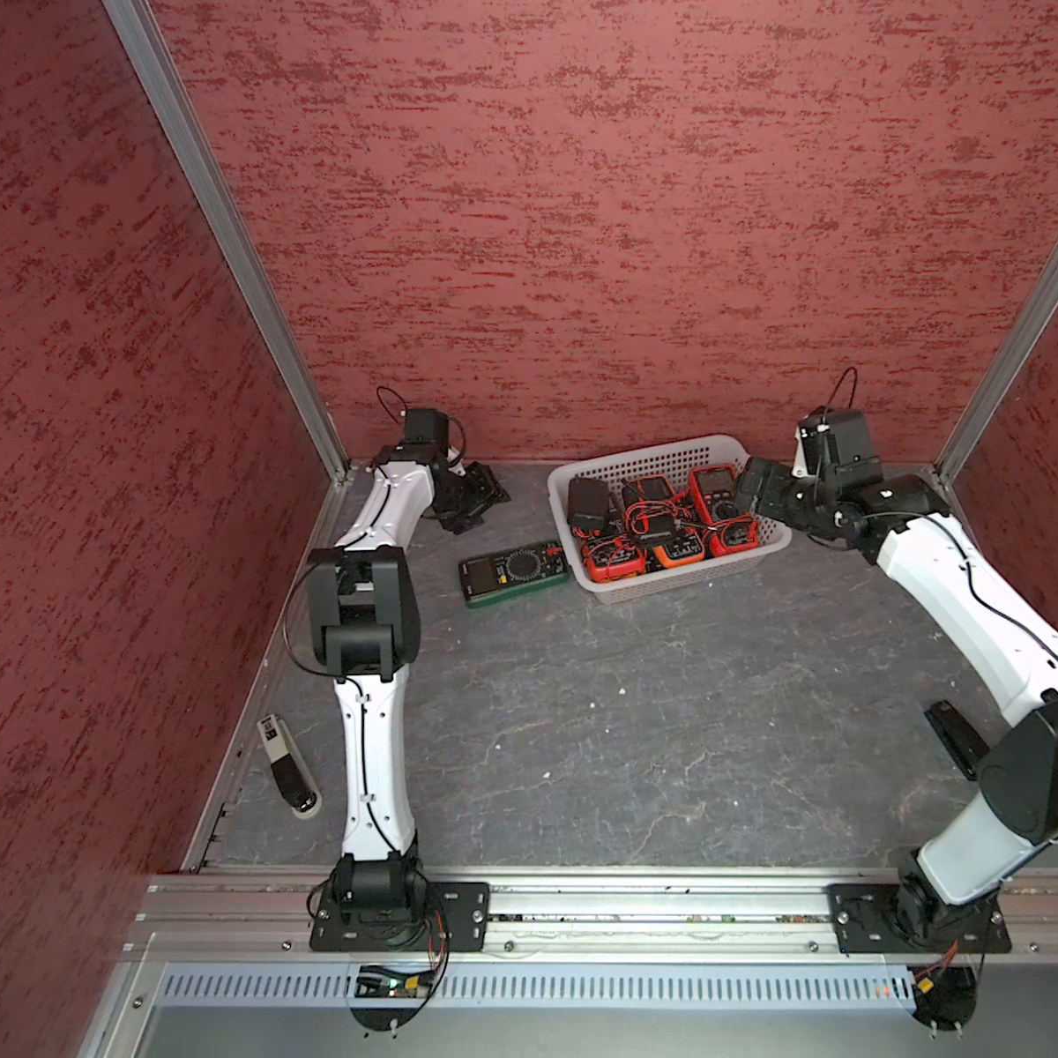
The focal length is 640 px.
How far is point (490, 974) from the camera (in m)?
0.722
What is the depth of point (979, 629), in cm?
49.8
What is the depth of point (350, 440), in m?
1.232
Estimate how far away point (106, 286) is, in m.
0.701
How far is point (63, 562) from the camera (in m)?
0.647
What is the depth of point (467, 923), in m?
0.748
